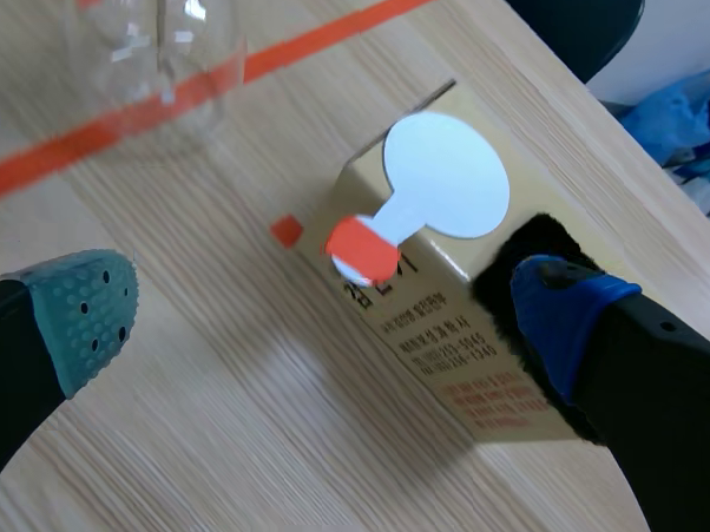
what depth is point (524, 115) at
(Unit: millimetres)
436 millimetres
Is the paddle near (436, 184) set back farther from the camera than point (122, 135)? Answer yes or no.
no
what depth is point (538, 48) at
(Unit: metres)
0.489 metres
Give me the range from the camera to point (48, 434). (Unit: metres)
0.228 metres
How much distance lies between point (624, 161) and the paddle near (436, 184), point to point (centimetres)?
34.8 centimetres
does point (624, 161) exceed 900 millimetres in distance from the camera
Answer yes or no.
no
